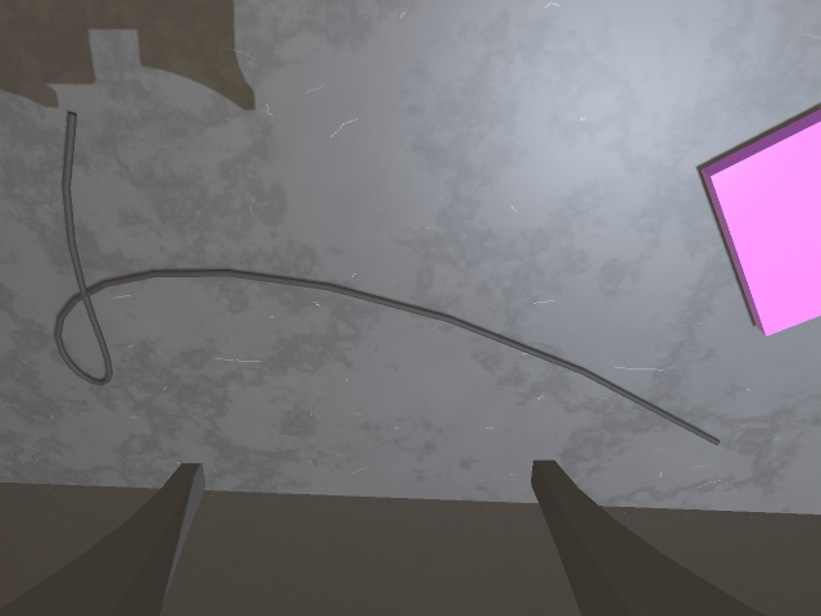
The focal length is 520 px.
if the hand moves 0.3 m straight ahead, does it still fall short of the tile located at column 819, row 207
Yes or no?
No.
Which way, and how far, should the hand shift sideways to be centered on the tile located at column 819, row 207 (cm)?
Right 20.8 cm.
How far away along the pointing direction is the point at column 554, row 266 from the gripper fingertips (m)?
0.178 m.
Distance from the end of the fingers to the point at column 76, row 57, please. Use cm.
23.2 cm.
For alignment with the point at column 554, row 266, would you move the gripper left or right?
Right.
